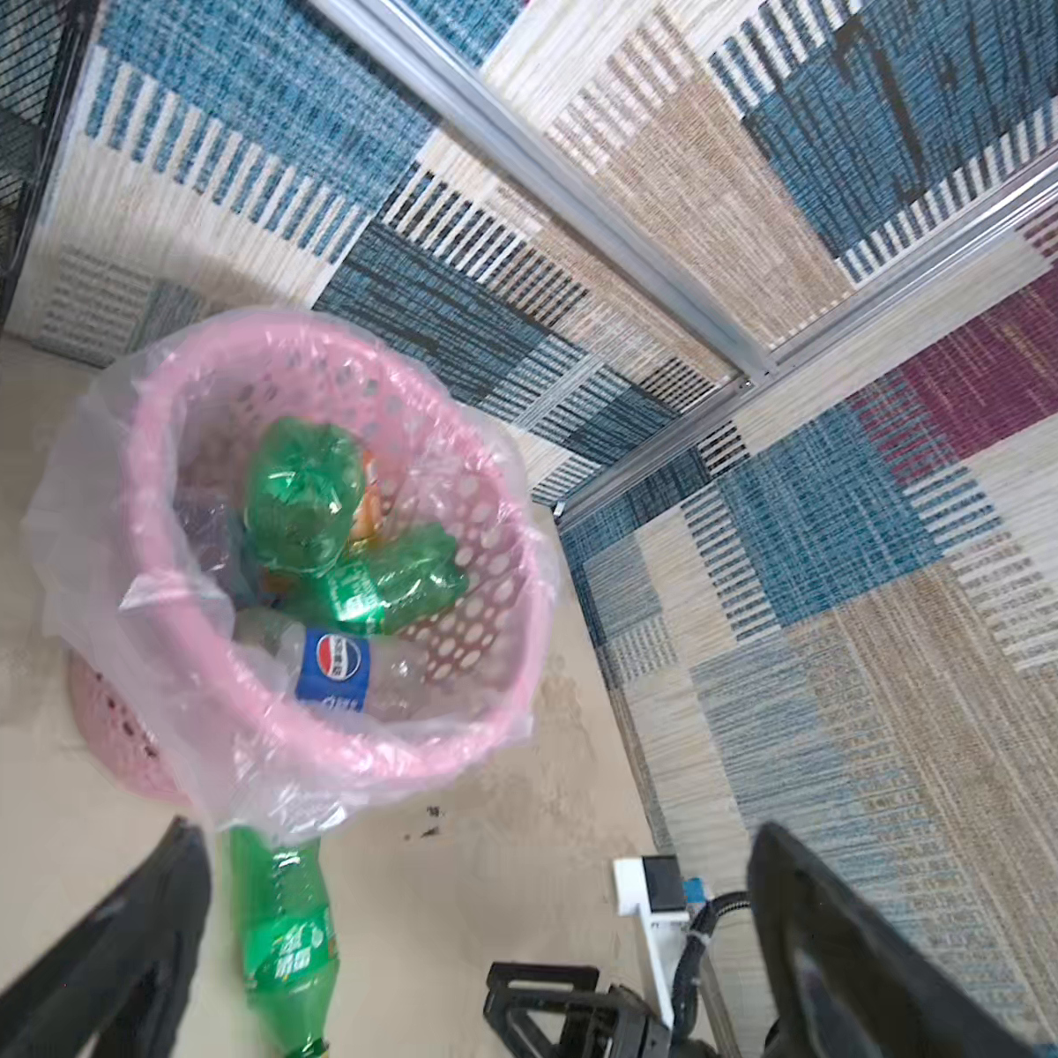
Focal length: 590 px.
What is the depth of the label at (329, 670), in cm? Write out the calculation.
Actual size: about 3.8 cm
Edges: (302, 665), (368, 678)
Apparent size = sqrt((368 - 302)^2 + (678 - 665)^2) = 67 px
Depth = focal length * actual size / apparent size = 590 * 3.8 / 67 = 33.5 cm
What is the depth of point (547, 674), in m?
0.773
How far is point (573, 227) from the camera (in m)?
0.565
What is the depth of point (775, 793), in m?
0.717
